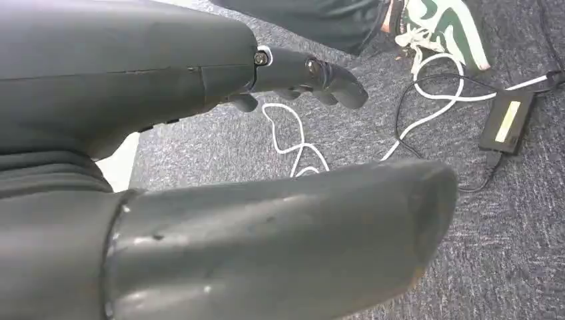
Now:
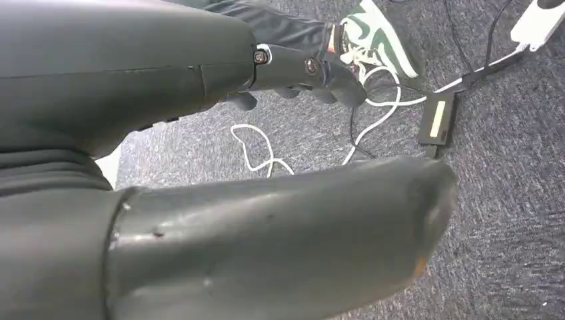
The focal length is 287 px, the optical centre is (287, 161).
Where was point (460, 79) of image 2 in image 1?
[542, 77]
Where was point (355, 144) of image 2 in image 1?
[399, 138]
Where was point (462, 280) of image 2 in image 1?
[513, 308]
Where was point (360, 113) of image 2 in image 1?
[410, 104]
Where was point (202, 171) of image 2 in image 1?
[226, 147]
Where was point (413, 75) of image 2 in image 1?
[484, 67]
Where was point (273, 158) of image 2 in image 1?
[304, 142]
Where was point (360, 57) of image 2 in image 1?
[419, 40]
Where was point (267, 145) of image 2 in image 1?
[298, 128]
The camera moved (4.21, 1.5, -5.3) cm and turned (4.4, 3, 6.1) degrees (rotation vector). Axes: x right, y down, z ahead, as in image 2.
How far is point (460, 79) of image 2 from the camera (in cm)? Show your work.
Match in image 1: (542, 77)
Lens distortion: small
Without the rotation = (542, 77) rotated by (-4.4, -3, -6.1) degrees = (503, 79)
Parallax in x = 503 - 460 = 43 px
Pixels from centre = 503 - 287 = 216 px
Depth = (focal length * move right - pixels from centre * move ahead) / parallax = (287 * 4.21 - 216 * (-5.3)) / 43 = (1208.27 - (-1144.8)) / 43 = 2353.07 / 43 = 54.7 cm
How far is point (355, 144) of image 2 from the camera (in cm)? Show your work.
Match in image 1: (399, 138)
Lens distortion: small
Without the rotation = (399, 138) rotated by (-4.4, -3, -6.1) degrees = (380, 150)
Parallax in x = 380 - 355 = 25 px
Pixels from centre = 380 - 287 = 93 px
Depth = (focal length * move right - pixels from centre * move ahead) / parallax = (287 * 4.21 - 93 * (-5.3)) / 25 = (1208.27 - (-492.9)) / 25 = 1701.17 / 25 = 68.0 cm
